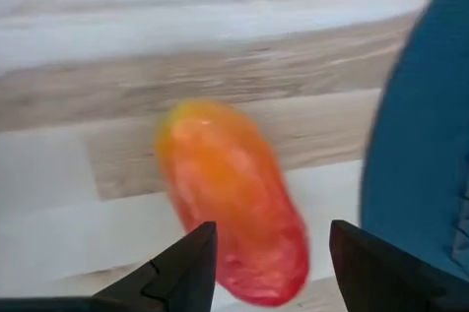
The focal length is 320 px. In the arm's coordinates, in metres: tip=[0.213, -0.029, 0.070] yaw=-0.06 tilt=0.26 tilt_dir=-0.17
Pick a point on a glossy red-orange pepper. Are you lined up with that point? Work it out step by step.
Glossy red-orange pepper: at (227, 190)
Spot straight below the gripper: (244, 191)
Error right in the picture ≈ -0.008 m
Error up in the picture ≈ 0.001 m
Picture right, in the arm's axes = (cos(yaw), sin(yaw)) = (cos(-0.06), sin(-0.06)) = (0.998, -0.060)
Picture up, in the arm's axes = (-sin(yaw), cos(yaw)) = (0.060, 0.998)
Move = error right × picture right + error up × picture up = -0.008 × (0.998, -0.060) + 0.001 × (0.060, 0.998) = (-0.008, 0.001) m
New position = tip + move = (0.213, -0.029) + (-0.008, 0.001) = (0.205, -0.028) m
Distance to move = √((-0.008)² + 0.001²) = 0.008 m
Lined up (within 0.02 m)? 0.008 < 0.02, so yes
